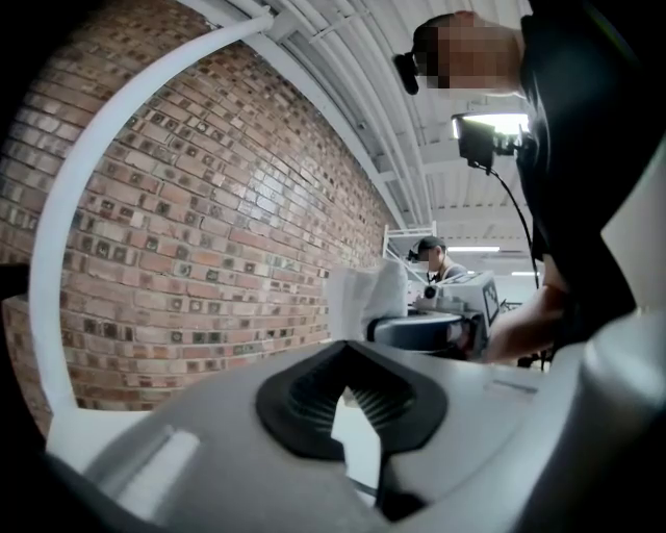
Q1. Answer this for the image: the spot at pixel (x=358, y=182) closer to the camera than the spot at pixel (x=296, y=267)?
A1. nope

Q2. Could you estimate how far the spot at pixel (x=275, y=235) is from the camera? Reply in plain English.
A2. 75 cm from the camera.

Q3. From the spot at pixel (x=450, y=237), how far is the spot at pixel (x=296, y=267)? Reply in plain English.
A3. That's roughly 452 cm.

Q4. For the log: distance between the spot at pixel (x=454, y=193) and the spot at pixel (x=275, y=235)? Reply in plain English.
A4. That's roughly 321 cm.

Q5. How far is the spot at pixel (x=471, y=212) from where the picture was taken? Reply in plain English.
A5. Somewhere near 254 cm.

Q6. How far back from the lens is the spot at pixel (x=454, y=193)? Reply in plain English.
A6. Looks like 238 cm.

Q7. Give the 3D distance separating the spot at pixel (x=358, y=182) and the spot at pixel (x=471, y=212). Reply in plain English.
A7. Around 275 cm, point to point.

